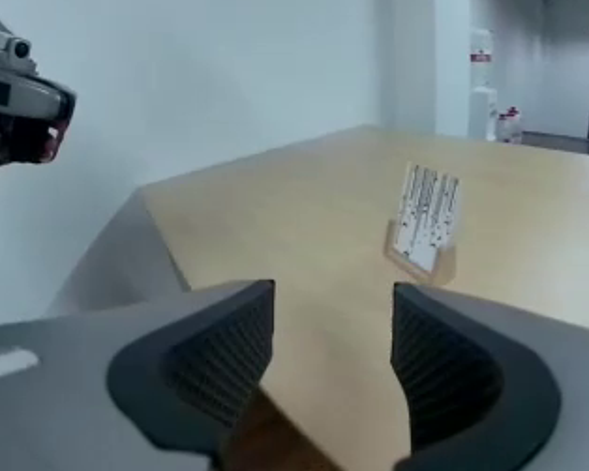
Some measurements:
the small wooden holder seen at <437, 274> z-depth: 0.350 metres
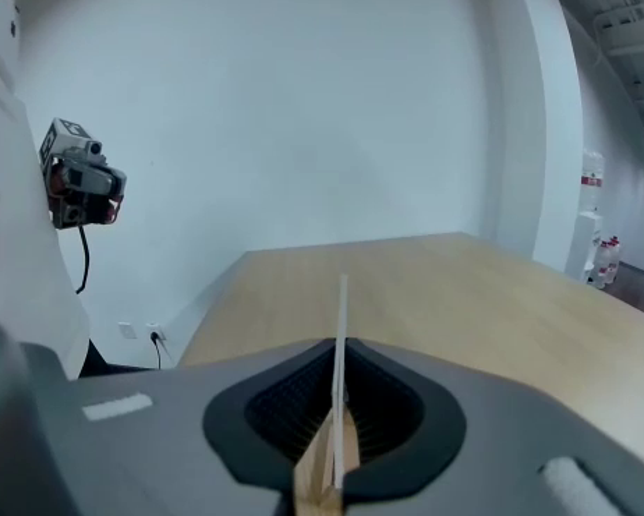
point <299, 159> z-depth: 0.735 metres
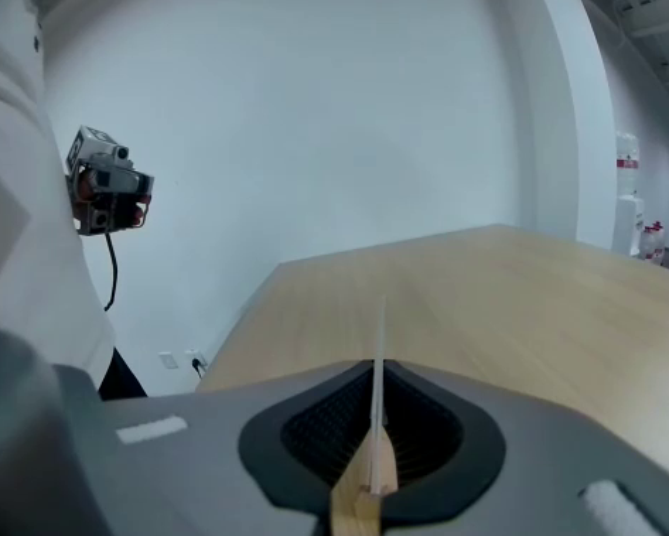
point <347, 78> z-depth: 0.641 metres
